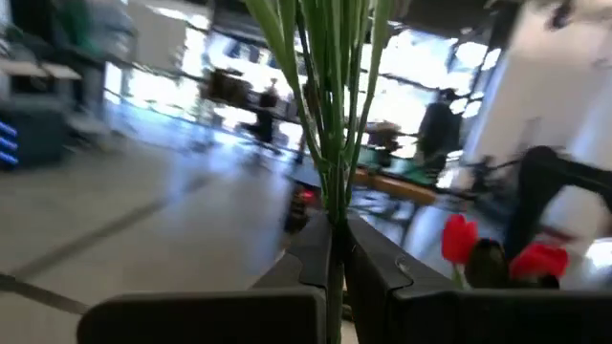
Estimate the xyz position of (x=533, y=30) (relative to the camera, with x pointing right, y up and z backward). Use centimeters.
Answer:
(221.3, 143.1, -302.8)

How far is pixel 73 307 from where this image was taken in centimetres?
128.9

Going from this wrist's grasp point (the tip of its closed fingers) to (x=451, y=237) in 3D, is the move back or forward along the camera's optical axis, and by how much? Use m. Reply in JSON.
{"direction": "forward", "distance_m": 0.169}

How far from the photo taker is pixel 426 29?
315.2 cm

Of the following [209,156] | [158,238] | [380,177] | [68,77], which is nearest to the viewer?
[380,177]

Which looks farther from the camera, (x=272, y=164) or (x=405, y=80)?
(x=272, y=164)

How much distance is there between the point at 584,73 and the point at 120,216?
4.193 meters

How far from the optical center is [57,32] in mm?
2552

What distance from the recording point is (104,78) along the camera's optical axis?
3.034 metres

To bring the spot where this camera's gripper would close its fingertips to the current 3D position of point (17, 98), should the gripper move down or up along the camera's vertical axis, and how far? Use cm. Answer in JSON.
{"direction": "up", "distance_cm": 55.4}

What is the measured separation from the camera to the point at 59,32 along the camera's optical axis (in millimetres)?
2561

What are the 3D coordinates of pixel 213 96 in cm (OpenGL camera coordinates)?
(-106.4, 88.2, -345.7)

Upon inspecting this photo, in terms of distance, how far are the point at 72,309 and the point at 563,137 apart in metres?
4.072

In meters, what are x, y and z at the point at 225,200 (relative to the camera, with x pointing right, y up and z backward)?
(-0.720, -0.217, -2.665)

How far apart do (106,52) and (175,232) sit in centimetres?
194.6

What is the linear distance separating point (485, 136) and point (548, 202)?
3145 mm

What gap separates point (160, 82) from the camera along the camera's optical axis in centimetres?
341.1

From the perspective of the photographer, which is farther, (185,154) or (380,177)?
(185,154)

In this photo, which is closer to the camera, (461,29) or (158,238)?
(158,238)

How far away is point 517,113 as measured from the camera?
3.142 m

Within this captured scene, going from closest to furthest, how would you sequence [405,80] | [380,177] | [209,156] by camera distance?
[380,177], [405,80], [209,156]

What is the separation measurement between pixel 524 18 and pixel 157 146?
4072 mm

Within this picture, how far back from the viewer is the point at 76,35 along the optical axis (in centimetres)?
262.4

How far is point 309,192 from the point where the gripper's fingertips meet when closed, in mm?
2028

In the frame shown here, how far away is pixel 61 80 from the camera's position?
92.67 inches

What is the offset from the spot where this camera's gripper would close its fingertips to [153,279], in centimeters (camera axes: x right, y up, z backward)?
(-80.1, -51.3, -145.7)

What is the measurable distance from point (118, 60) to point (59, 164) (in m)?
1.080
